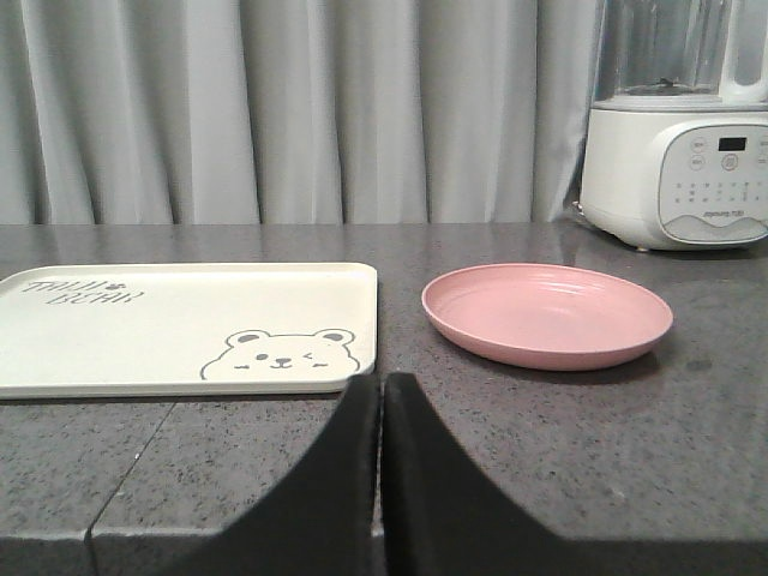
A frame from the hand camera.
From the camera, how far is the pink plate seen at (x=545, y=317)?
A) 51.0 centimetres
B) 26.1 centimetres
A)
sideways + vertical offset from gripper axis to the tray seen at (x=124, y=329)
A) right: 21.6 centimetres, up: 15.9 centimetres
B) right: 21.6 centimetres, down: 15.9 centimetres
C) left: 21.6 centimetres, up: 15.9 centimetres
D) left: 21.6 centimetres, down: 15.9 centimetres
D)
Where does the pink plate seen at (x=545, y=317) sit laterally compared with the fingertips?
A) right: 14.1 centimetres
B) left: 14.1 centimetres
A)
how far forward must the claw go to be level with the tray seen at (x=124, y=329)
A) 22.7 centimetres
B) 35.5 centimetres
B)
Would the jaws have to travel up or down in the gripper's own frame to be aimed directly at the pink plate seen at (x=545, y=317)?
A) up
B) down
B)
